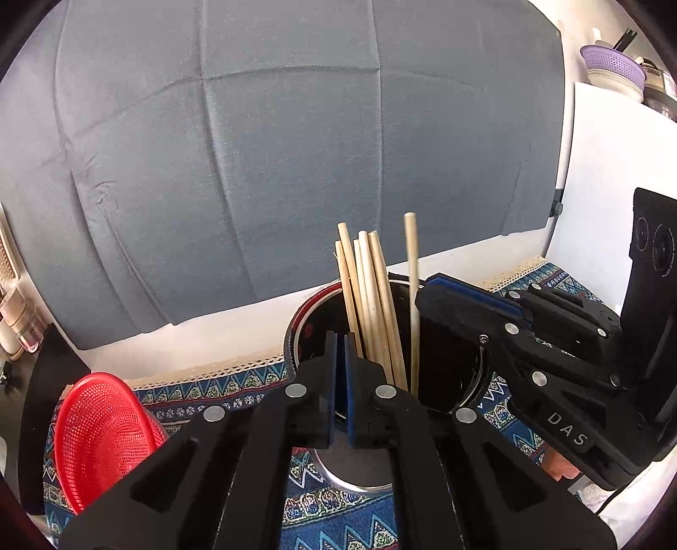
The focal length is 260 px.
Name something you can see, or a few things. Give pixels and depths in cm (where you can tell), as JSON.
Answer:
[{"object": "dark cylindrical utensil holder", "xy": [304, 334], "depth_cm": 13.7}, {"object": "purple colander", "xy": [614, 67]}, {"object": "grey-blue cloth backdrop", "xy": [296, 148], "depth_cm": 27.4}, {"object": "red mesh basket", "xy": [101, 435]}, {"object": "patterned tablecloth", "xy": [211, 393], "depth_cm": 25.9}]

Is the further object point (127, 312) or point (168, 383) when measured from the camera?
point (127, 312)

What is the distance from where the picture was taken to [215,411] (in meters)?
0.07

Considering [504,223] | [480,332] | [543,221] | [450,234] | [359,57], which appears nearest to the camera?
[480,332]

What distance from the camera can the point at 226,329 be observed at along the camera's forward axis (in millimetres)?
356

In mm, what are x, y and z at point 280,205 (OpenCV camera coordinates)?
(-70, -87, 308)

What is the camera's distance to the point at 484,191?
421 mm

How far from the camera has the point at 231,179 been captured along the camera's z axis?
266 millimetres

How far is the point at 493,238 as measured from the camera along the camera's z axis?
1.684ft

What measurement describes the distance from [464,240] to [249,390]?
0.46 meters

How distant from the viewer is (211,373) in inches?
11.12

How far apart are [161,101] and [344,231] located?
0.25 m

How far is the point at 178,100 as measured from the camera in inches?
7.52

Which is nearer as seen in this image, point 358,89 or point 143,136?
point 143,136

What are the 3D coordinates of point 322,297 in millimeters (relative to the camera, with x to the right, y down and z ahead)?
(-9, 13, 153)

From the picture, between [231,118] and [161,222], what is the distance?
147 millimetres

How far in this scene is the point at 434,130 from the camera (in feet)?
1.05

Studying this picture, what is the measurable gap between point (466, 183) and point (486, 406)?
352 millimetres
